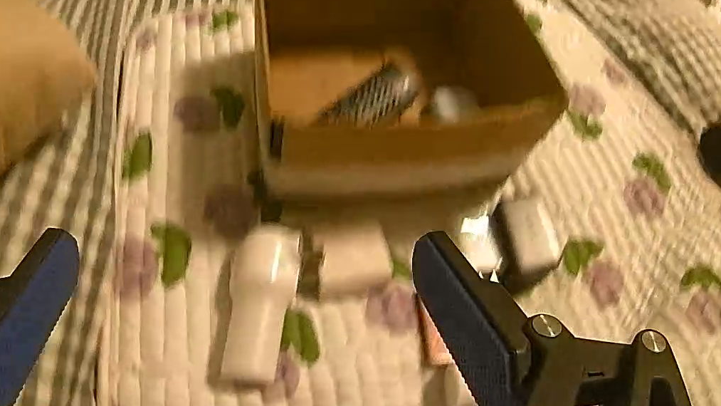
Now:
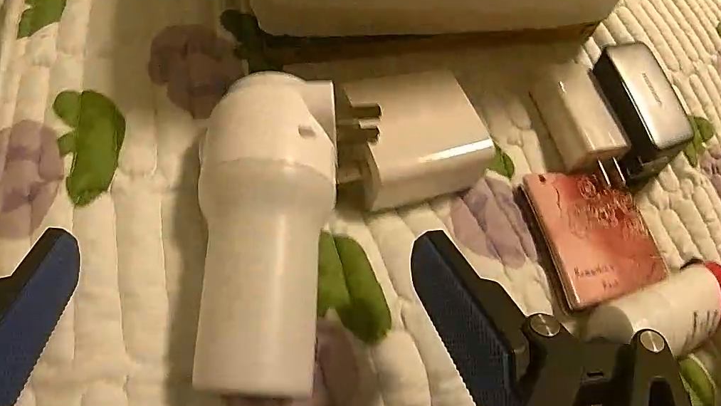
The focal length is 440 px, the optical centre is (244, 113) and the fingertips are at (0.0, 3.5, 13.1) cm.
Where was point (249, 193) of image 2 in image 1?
[253, 289]
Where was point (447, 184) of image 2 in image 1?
[368, 285]
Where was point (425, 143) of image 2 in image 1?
[353, 267]
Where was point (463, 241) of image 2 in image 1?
[369, 318]
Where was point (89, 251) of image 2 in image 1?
[172, 309]
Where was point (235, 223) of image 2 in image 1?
[245, 302]
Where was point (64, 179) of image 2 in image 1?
[159, 273]
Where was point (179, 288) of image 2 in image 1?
[216, 329]
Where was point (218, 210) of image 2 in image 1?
[238, 295]
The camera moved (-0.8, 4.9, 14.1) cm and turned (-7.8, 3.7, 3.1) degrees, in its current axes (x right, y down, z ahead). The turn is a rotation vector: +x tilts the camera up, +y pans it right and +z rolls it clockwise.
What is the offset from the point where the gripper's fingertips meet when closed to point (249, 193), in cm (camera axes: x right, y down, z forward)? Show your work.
In image 1: (253, 289)
Lens distortion: too large to triangulate
Depth by eye ≈ 11.9 cm
Right of the camera = (x - centre x) × depth / focal length = (249 - 244) × 11.9 / 440 = 0.1 cm
Down from the camera = (y - centre y) × depth / focal length = (193 - 113) × 11.9 / 440 = 2.2 cm
Offset = (right, down, depth) - fingertips = (0.1, 2.2, 11.9) - (0.0, 3.5, 13.1) = (0.1, -1.3, -1.2) cm
Between the fingers? maybe
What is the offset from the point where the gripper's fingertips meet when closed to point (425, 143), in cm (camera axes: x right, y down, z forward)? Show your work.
In image 1: (353, 267)
Lens distortion: small
Without the rotation = (353, 267) rotated by (7.8, -3.7, -3.1) degrees = (326, 196)
Disparity in x = 326 - 425 = -99 px
Pixels from centre = 326 - 244 = 82 px
Depth = (focal length × move right - pixels from centre × move ahead) / disparity = (440 × (-0.8) - 82 × 14.1) / (-99) = (-352 - 1156.2) / (-99) = -1508.2 / (-99) = 15.2 cm
Right of the camera ≈ 6.7 cm
Down from the camera ≈ 1.1 cm
Offset = (right, down, depth) - fingertips = (6.7, 1.1, 15.2) - (0.0, 3.5, 13.1) = (6.7, -2.4, 2.1) cm
Between the fingers? no
